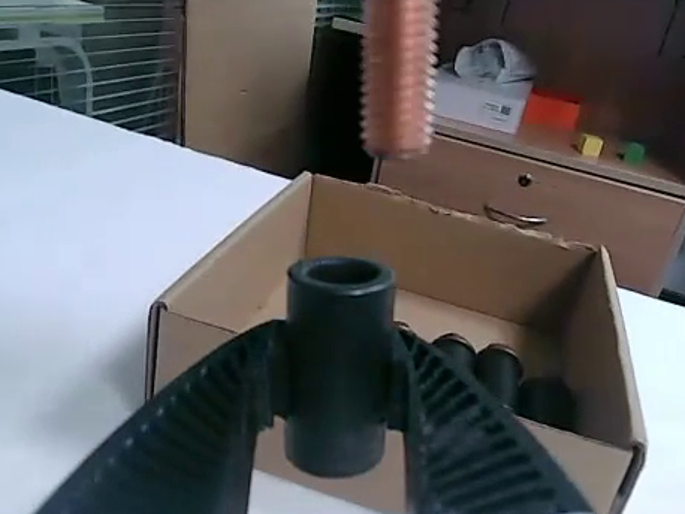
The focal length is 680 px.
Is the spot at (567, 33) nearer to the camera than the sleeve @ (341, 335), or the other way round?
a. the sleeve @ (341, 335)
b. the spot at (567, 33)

a. the sleeve @ (341, 335)

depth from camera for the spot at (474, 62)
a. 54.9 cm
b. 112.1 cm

b. 112.1 cm

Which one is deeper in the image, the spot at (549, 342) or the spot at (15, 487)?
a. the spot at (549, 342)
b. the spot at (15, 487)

a. the spot at (549, 342)

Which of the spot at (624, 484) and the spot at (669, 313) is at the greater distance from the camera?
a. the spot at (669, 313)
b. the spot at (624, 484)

a. the spot at (669, 313)

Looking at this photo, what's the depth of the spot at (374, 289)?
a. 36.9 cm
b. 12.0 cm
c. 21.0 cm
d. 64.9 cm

b. 12.0 cm

